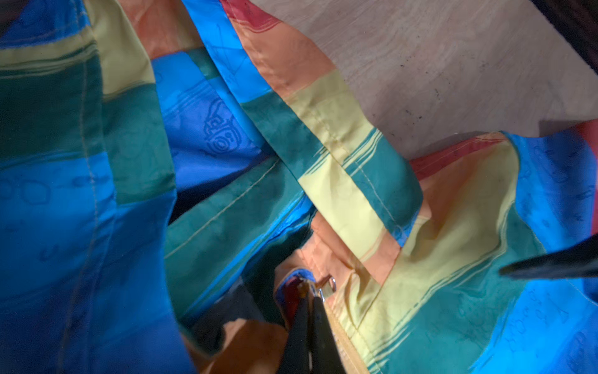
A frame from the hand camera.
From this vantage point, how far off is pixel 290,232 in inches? About 4.9 inches
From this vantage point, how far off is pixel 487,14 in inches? About 10.4 inches
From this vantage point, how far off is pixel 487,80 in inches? About 9.2 inches
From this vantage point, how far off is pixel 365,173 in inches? About 5.4 inches
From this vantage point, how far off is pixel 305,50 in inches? About 6.2 inches
